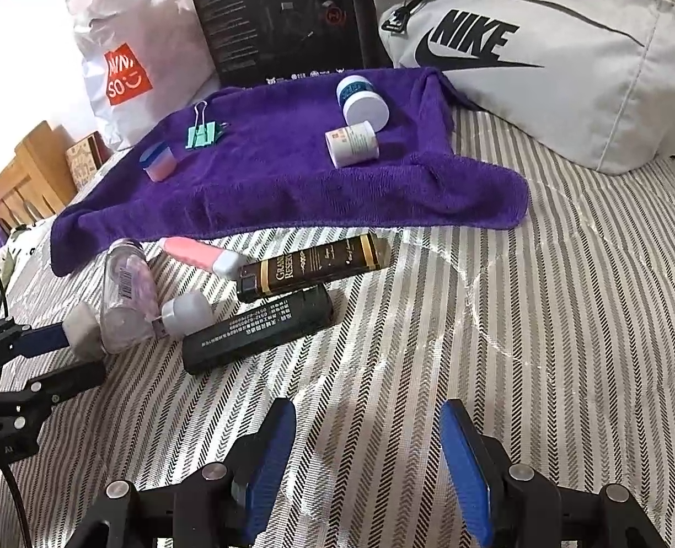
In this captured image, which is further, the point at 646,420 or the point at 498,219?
the point at 498,219

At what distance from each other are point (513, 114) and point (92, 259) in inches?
15.49

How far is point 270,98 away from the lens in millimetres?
338

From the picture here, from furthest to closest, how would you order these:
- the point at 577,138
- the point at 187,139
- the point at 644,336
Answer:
the point at 187,139 → the point at 577,138 → the point at 644,336

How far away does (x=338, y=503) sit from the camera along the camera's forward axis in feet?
0.34

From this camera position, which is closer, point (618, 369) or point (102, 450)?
point (618, 369)

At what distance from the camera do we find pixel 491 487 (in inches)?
2.33

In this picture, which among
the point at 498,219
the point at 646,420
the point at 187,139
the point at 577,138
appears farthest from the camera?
the point at 187,139

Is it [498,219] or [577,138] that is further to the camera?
[577,138]

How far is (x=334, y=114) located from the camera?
11.98 inches

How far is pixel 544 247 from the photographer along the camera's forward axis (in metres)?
0.16

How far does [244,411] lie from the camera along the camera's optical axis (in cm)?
13.7

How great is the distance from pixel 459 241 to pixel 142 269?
0.19m

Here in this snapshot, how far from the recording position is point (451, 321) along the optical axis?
146mm

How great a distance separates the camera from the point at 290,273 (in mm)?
173

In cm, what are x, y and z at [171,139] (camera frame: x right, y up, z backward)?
(-20.5, 17.0, -35.9)

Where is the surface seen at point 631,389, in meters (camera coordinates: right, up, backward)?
(0.131, -0.047, -0.102)

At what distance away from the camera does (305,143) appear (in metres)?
0.28

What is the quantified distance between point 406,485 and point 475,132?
0.880 feet

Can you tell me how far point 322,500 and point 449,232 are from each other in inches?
5.82

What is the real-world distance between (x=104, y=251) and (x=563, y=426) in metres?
0.36

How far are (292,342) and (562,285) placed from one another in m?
0.14

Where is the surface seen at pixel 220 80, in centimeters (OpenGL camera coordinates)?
(-17.2, 28.5, -41.5)
